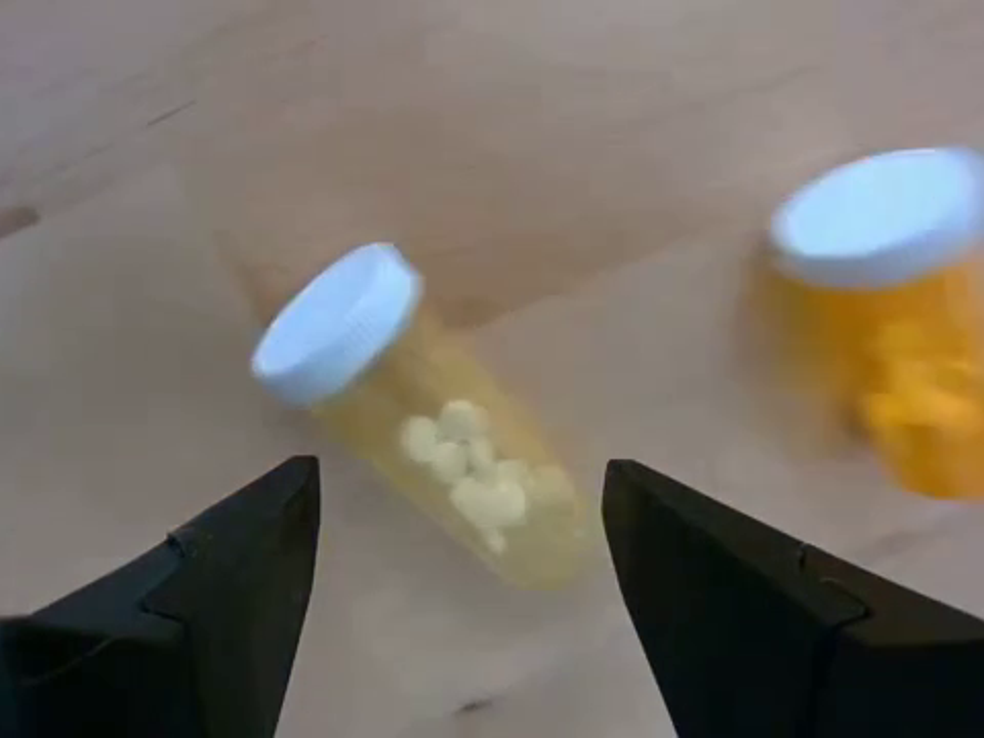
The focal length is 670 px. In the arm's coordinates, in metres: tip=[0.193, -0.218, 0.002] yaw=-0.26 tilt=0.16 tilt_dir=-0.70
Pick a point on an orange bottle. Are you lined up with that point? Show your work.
Orange bottle: pixel (903, 318)
Where the gripper would land: (461, 455)
Gap right in the image ≈ 0.075 m
Gap up in the image ≈ 0.024 m
Image right, in the arm's axes = (cos(yaw), sin(yaw)) = (cos(-0.26), sin(-0.26)) = (0.966, -0.257)
Image up, in the arm's axes = (-sin(yaw), cos(yaw)) = (0.257, 0.966)
Move = gap right × image right + gap up × image up = 0.075 × (0.966, -0.257) + 0.024 × (0.257, 0.966) = (0.079, 0.004) m
Goal = tip + move = (0.193, -0.218) + (0.079, 0.004) = (0.272, -0.214) m
Length of the move = √(0.079² + 0.004²) = 0.079 m
Lined up (within 0.02 m)? 0.079 ≥ 0.02, so no
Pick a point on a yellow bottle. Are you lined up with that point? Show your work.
Yellow bottle: pixel (431, 419)
Where the gripper would land: (461, 455)
Gap right in the image ≈ -0.006 m
Gap up in the image ≈ 0.007 m
Image right, in the arm's axes = (cos(yaw), sin(yaw)) = (cos(-0.26), sin(-0.26)) = (0.966, -0.257)
Image up, in the arm's axes = (-sin(yaw), cos(yaw)) = (0.257, 0.966)
Move = gap right × image right + gap up × image up = -0.006 × (0.966, -0.257) + 0.007 × (0.257, 0.966) = (-0.004, 0.008) m
Goal = tip + move = (0.193, -0.218) + (-0.004, 0.008) = (0.189, -0.210) m
Length of the move = √((-0.004)² + 0.008²) = 0.009 m
Lined up (within 0.02 m)? 0.009 < 0.02, so yes
